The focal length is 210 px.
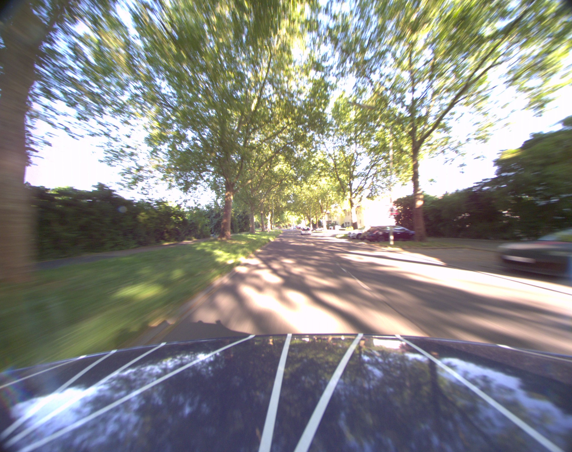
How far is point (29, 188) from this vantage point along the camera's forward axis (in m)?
5.15

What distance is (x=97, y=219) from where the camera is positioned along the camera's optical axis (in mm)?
13509

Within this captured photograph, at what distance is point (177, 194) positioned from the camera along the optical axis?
19908 mm

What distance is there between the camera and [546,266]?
5.04 metres

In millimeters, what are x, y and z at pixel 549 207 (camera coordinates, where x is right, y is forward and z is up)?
(15874, 12305, 1123)

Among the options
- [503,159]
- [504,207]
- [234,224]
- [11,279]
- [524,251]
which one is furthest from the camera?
[234,224]

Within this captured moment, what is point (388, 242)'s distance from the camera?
51.1 ft

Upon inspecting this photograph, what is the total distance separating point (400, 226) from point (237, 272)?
982 inches

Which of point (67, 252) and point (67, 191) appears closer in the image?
point (67, 252)

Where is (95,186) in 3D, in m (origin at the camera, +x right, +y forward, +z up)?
(-12.34, 13.89, 2.54)

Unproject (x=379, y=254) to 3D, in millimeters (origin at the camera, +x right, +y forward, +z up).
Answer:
(5046, 11114, -1536)

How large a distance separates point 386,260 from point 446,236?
14.4 metres

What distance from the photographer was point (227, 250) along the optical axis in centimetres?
1334

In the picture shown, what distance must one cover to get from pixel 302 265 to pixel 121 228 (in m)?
13.9

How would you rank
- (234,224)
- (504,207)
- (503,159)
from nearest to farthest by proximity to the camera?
(503,159), (504,207), (234,224)

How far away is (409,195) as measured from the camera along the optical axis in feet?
80.6

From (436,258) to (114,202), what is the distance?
1936cm

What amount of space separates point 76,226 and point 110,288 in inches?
395

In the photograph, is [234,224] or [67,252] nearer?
[67,252]

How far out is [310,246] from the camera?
16053 millimetres

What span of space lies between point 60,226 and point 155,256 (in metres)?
6.18

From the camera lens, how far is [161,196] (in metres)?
18.5

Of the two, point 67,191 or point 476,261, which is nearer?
point 476,261
